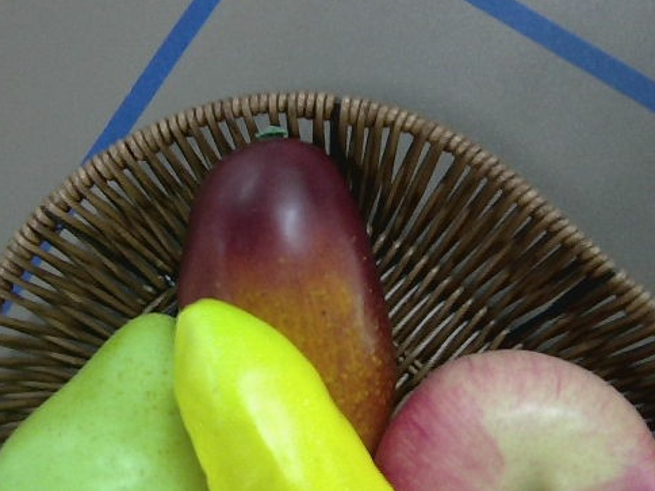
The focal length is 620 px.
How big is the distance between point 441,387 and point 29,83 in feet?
0.705

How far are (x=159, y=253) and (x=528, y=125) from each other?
15.1 centimetres

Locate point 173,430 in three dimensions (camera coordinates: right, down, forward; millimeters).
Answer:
(-44, 53, 175)

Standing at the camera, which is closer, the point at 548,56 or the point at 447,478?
the point at 447,478

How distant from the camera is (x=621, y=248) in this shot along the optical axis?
0.239m

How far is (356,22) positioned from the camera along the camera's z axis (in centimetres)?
25.6

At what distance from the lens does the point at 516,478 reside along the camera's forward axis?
160 mm

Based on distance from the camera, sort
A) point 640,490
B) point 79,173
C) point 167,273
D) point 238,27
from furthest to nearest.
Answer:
1. point 238,27
2. point 167,273
3. point 79,173
4. point 640,490

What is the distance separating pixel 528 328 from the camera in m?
0.220

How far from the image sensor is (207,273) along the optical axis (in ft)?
0.601

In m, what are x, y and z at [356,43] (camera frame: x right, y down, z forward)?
(0.012, -0.081, 0.255)

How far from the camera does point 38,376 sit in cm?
22.5

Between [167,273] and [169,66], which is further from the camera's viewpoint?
[169,66]

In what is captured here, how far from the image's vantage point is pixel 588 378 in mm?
174

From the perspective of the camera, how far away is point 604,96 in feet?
0.803

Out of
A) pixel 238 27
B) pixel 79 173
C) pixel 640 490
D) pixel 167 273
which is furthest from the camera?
pixel 238 27

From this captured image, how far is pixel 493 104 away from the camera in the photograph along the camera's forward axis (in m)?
0.248

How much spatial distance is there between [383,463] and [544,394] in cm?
4.7

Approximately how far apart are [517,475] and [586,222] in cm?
11.7

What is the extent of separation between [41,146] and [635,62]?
24.2 centimetres

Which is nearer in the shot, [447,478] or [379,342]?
[447,478]

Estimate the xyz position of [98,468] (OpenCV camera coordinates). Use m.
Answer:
(-0.064, 0.063, 0.171)

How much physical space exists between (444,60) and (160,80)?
0.116 m
